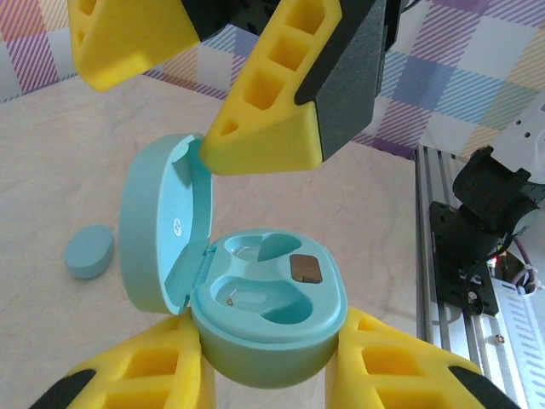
Input: What's the z-distance of the surface at <228, 318> from the camera?
(A) 0.4 in
(B) 1.5 in
(C) 0.8 in
(D) 2.8 in
Output: D
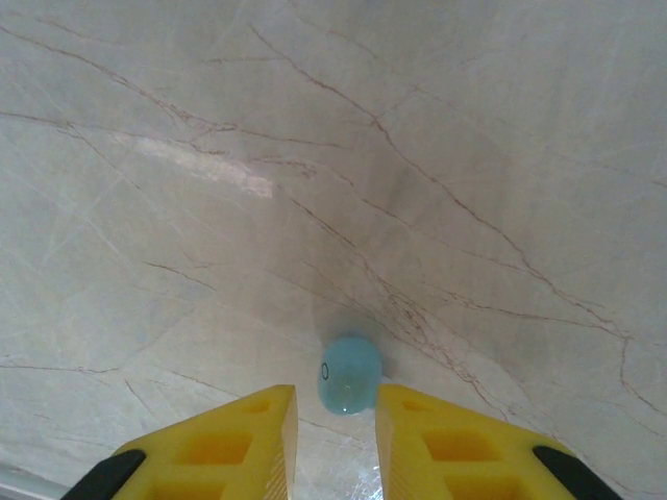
Input: What's the z-distance of the surface at <662, 277> from the camera?
(A) 1.4 in
(B) 3.4 in
(C) 5.3 in
(D) 2.1 in
Output: B
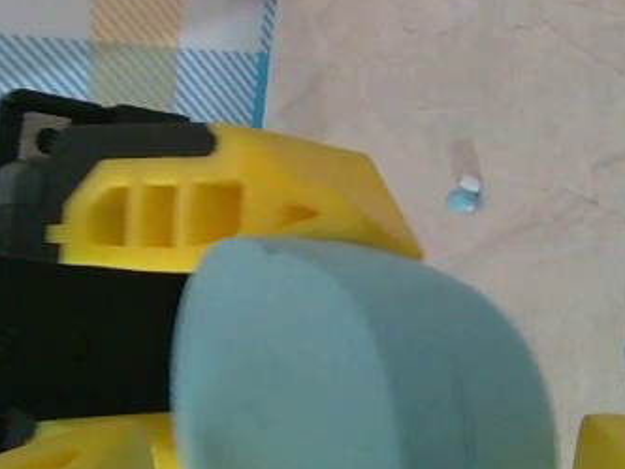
Input: What's the z-distance of the surface at <249, 149> from the camera?
(A) 4.6 in
(B) 1.6 in
(C) 2.7 in
Output: A
